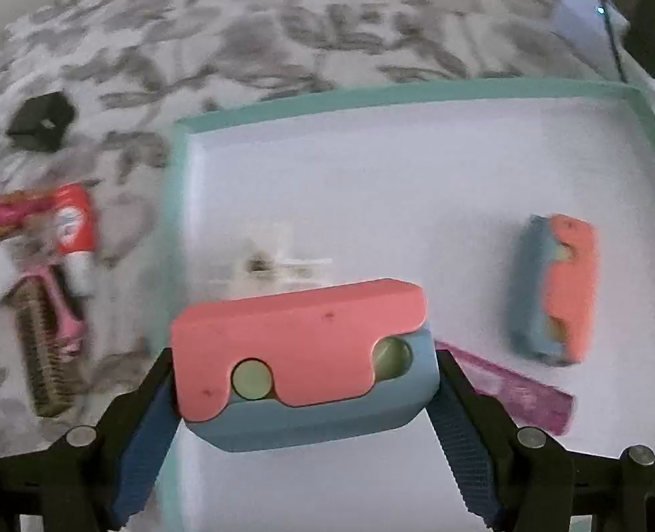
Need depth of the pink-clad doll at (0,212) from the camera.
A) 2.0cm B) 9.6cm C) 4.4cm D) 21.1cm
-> D)
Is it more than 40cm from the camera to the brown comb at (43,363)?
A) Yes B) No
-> B)
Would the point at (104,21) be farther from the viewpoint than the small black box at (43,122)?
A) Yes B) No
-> A)
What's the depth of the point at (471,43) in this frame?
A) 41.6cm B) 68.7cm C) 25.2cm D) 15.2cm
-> C)
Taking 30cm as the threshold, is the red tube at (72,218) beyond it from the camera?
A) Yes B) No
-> B)
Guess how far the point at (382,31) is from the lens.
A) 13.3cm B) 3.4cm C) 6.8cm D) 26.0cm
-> D)
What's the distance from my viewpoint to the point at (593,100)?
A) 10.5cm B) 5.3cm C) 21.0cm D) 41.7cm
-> C)
